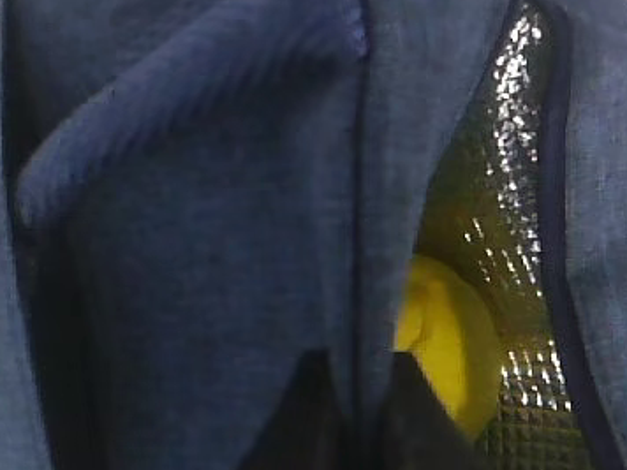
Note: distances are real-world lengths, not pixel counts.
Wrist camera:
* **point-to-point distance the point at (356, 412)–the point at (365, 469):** 0.6 cm
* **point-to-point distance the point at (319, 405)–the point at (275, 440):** 0.7 cm
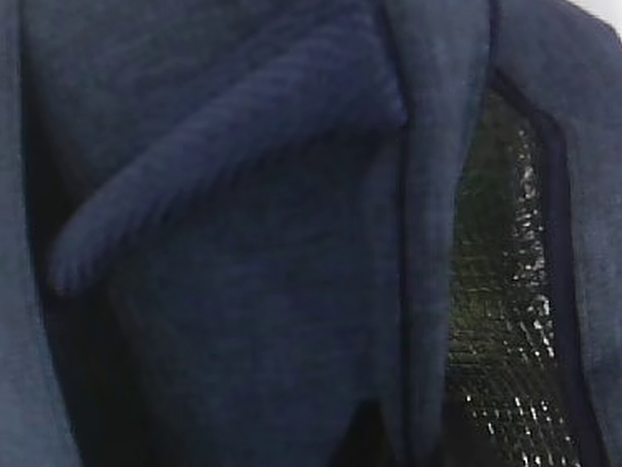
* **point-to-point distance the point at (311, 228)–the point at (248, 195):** 1.1 cm
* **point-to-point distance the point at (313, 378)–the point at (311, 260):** 1.6 cm
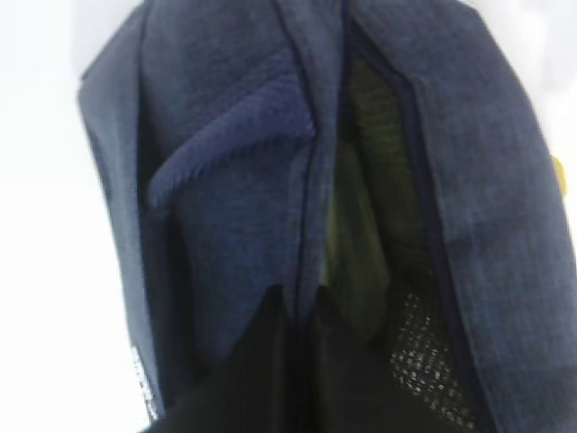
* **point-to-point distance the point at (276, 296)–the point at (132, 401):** 18.8 cm
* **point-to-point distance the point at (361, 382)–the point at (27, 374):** 24.2 cm
